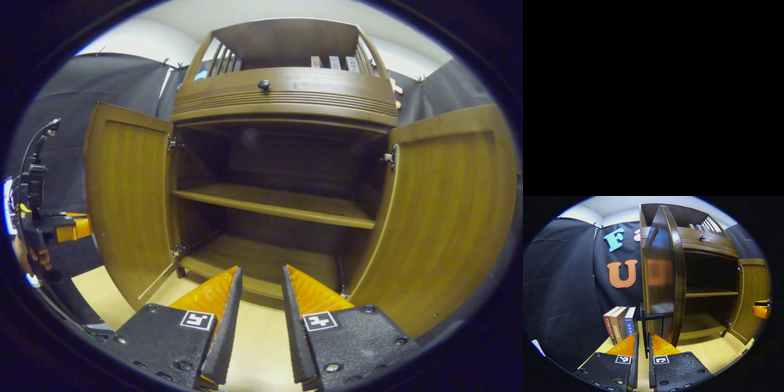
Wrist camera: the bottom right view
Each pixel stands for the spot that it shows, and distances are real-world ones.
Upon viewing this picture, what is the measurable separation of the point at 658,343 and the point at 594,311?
31.90 inches

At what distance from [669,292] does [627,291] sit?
2.221 feet

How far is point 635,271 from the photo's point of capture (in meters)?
0.71

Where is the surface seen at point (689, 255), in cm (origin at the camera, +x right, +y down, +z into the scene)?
(17.5, -20.5, 34.9)

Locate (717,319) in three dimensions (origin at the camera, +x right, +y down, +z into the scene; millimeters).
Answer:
(519, 225, 531)

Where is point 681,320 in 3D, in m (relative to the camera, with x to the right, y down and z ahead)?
(0.043, 0.046, 0.121)

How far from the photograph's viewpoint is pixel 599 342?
66.9 cm

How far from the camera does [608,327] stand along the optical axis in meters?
0.38

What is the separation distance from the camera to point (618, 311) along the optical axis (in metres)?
0.42

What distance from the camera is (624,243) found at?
664mm

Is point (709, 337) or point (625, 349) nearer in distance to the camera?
point (625, 349)

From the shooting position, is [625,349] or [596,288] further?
[596,288]

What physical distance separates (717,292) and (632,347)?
17.41 inches

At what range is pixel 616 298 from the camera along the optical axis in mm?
778

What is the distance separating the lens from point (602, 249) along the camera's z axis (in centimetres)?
64.7

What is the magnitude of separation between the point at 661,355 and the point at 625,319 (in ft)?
1.05

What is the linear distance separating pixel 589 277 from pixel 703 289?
0.90 meters

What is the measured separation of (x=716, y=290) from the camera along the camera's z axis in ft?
1.38

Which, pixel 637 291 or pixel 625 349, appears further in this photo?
pixel 637 291

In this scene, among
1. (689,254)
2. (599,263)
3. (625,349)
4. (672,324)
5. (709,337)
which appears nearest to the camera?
(625,349)

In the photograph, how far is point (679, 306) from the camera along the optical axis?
117 mm

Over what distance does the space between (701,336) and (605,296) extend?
0.89 metres

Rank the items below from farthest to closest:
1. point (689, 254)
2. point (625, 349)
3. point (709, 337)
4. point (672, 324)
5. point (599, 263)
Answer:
point (599, 263) → point (709, 337) → point (689, 254) → point (672, 324) → point (625, 349)
